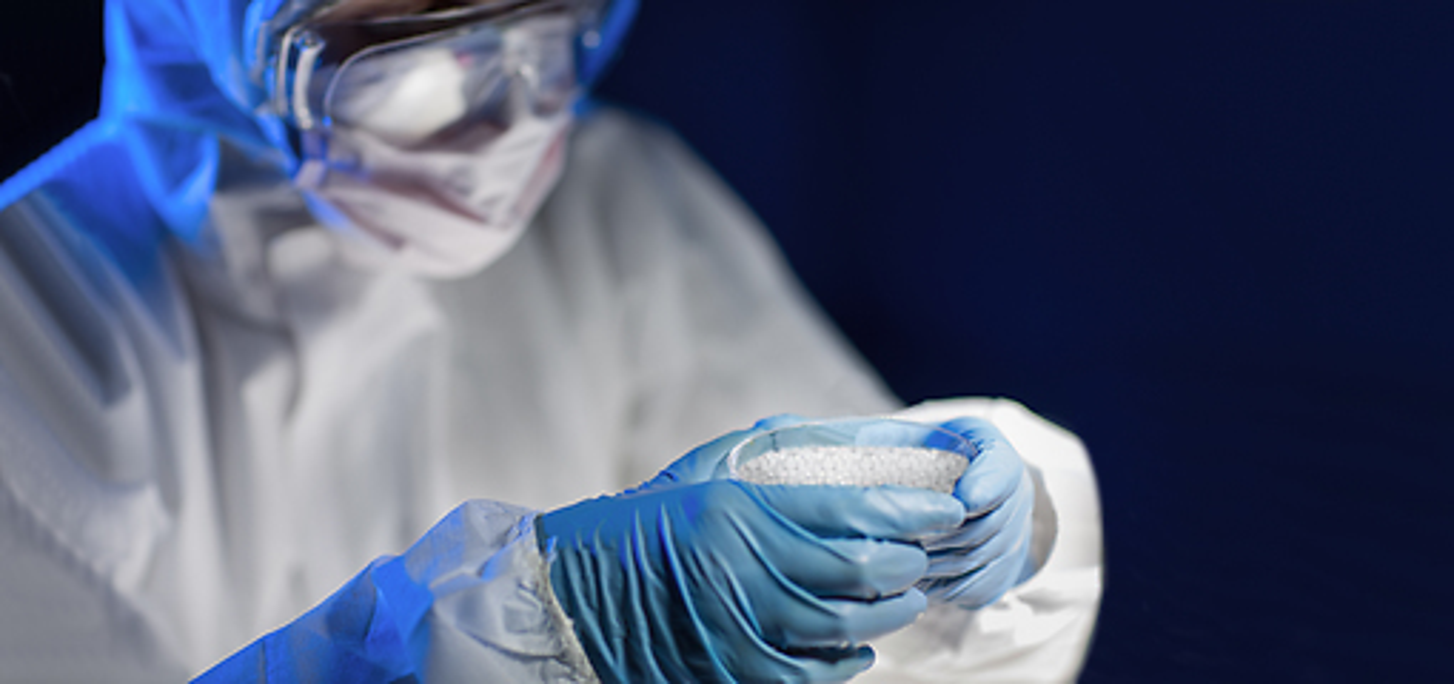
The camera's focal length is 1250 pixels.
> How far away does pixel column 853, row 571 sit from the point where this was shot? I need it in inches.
That's 17.2 inches.
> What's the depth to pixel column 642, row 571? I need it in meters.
Its depth is about 0.444 meters.
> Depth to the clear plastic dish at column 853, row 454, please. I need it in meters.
0.461 meters.
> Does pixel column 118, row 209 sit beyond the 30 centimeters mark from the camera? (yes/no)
Yes.
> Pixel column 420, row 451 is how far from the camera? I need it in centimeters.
It's 68.3 centimeters away.
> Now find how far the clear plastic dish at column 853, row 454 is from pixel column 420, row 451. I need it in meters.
Looks like 0.309 meters.
